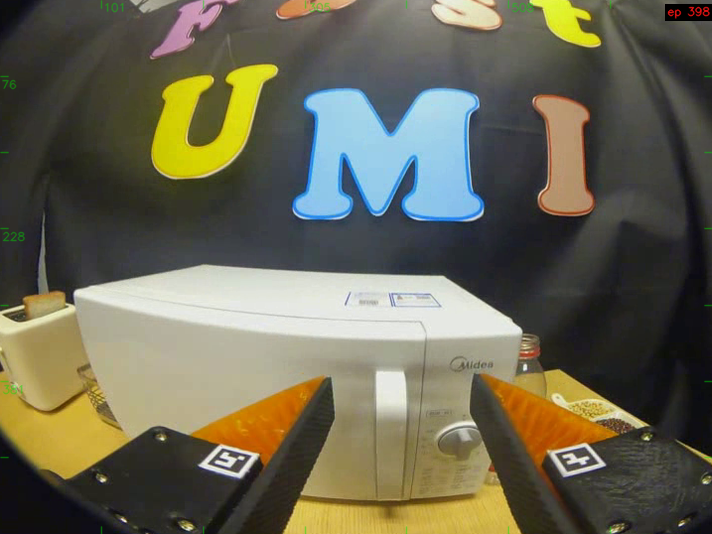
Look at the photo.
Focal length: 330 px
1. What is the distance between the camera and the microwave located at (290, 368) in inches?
It's 8.3 in away.
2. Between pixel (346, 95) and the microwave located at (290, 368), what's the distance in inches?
~22.1 in
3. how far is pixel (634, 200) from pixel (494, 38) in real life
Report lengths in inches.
Approximately 20.6 in.
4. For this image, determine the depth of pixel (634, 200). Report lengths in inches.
Approximately 18.8 in.
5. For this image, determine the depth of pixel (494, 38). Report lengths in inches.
19.9 in, roughly.
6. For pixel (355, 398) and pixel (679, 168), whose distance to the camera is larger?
Pixel (679, 168) is the more distant one.
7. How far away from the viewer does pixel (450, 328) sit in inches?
It's about 8.2 in away.
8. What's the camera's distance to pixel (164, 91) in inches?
Maybe 23.1 in.
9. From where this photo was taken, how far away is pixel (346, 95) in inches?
It's 21.4 in away.
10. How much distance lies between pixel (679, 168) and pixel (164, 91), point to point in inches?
I get 49.6 in.
